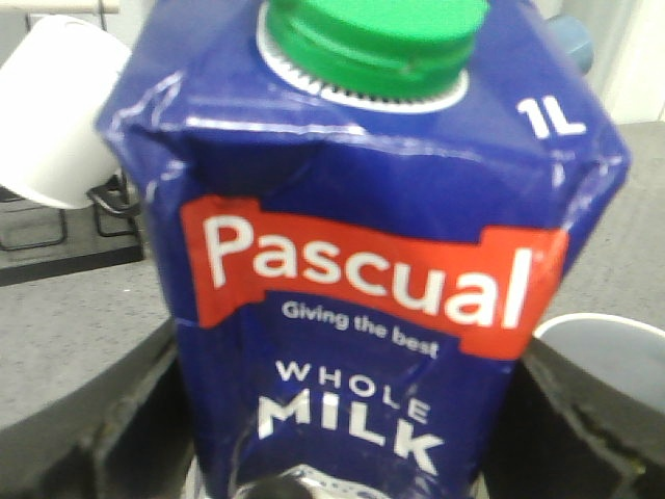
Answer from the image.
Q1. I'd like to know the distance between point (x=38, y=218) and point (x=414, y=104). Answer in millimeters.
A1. About 441 millimeters.

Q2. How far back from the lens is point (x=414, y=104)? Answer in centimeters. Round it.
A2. About 6 centimeters.

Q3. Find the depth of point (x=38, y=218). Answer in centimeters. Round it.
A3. About 42 centimeters.

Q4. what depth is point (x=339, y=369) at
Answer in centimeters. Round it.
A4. About 8 centimeters.

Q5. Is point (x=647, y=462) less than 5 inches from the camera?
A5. Yes.

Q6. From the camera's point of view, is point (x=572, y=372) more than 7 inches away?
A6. No.

